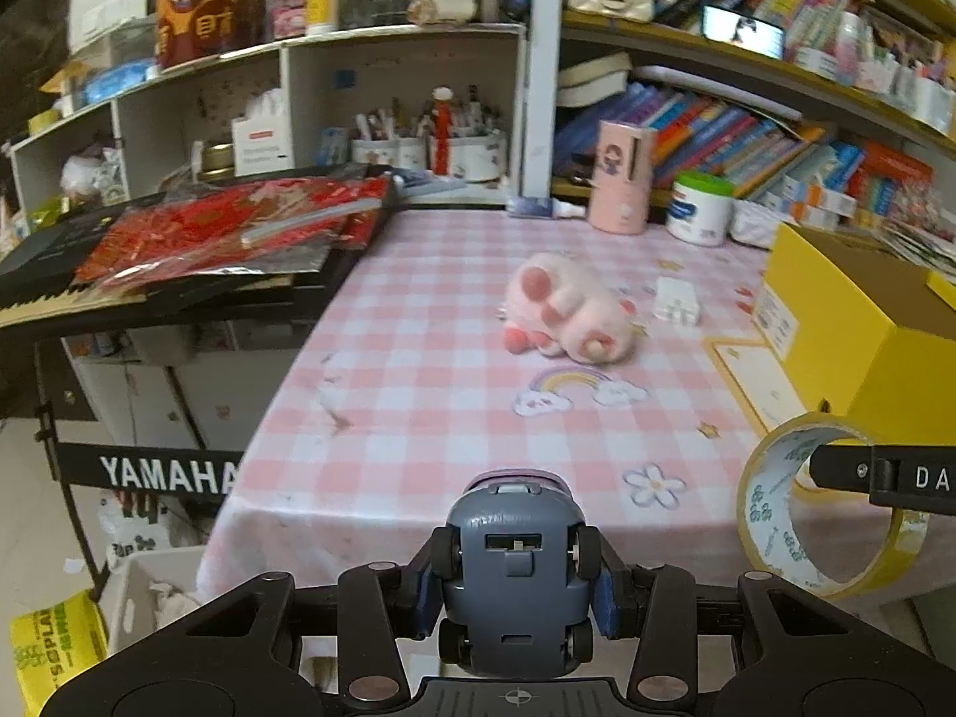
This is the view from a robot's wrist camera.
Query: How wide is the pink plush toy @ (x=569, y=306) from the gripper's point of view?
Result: 10.4 cm.
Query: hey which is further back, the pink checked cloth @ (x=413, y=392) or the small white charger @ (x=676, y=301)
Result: The small white charger.
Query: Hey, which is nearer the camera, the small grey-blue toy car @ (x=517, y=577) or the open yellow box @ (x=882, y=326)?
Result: The small grey-blue toy car.
